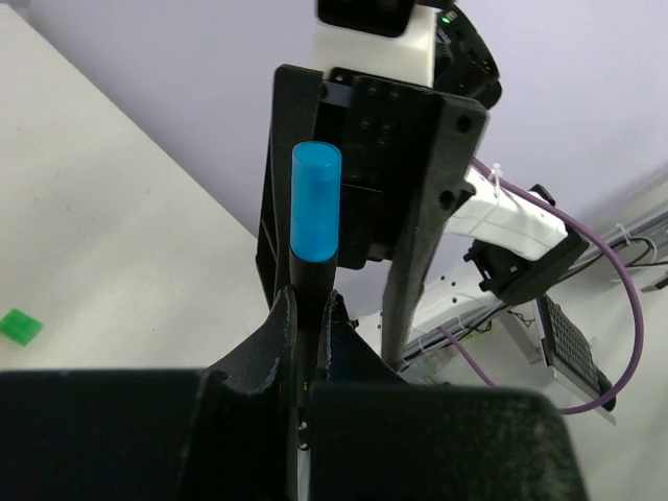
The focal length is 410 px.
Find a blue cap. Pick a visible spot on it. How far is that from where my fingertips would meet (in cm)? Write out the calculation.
Where the fingertips would meet: at (316, 301), depth ≈ 14.9 cm
Blue cap: at (316, 161), depth ≈ 11.2 cm
Ahead = object depth - fingertip depth = 11.2 - 14.9 = -3.7 cm
Right of the fingertips ≈ 0.2 cm
Down from the fingertips ≈ -4.3 cm
Straight-line distance = √(ahead² + right² + down²) = √((-3.7)² + 0.2² + (-4.3)²) = 5.7 cm
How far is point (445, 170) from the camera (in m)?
0.177
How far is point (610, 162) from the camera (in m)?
0.736
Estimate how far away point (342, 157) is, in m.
0.193
